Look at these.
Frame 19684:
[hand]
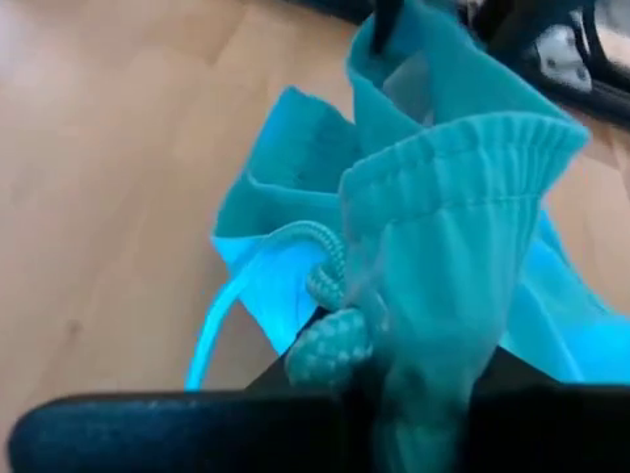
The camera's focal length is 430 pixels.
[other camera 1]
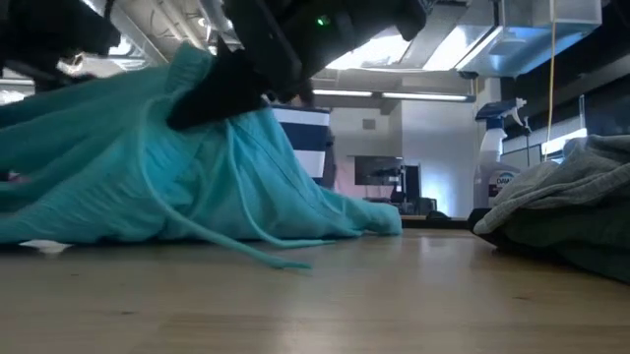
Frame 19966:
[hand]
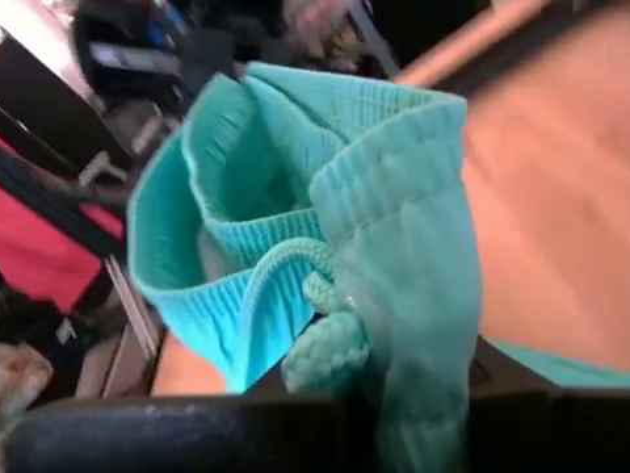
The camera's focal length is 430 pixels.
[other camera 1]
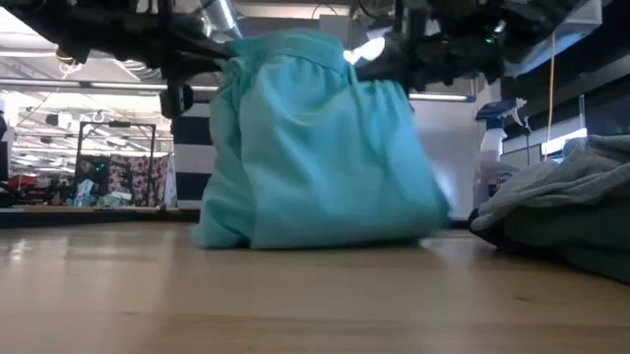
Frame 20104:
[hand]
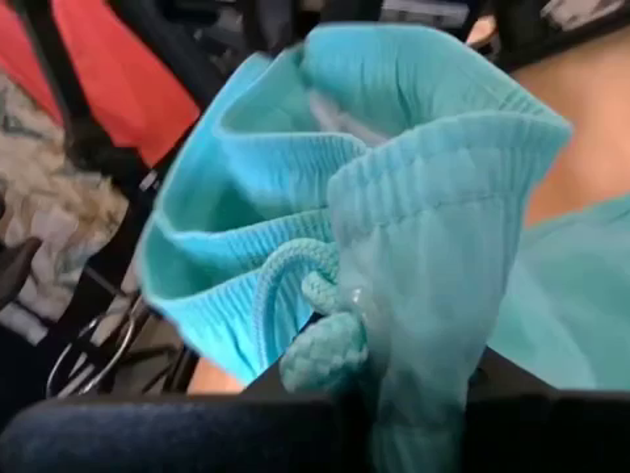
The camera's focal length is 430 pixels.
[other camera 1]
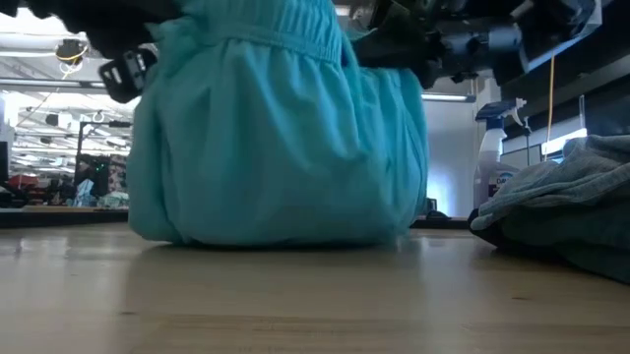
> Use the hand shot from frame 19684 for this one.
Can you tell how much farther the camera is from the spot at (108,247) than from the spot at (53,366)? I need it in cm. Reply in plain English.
Relative to the camera, the spot at (108,247) is deeper than the spot at (53,366) by 3.2cm.
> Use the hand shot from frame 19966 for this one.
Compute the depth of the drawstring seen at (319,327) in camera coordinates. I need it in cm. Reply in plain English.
The drawstring seen at (319,327) has a depth from the camera of 7.2cm.
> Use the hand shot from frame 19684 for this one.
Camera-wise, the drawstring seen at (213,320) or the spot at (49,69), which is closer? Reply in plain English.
Of the spot at (49,69) and the drawstring seen at (213,320), the one nearer the lens is the drawstring seen at (213,320).
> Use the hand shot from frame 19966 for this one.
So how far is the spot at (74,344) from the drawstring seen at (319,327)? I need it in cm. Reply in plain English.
From the spot at (74,344) to the drawstring seen at (319,327) it is 83.2cm.
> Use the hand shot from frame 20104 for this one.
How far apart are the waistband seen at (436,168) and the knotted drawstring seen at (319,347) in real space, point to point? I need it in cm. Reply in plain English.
The distance separating the waistband seen at (436,168) and the knotted drawstring seen at (319,347) is roughly 3.3cm.
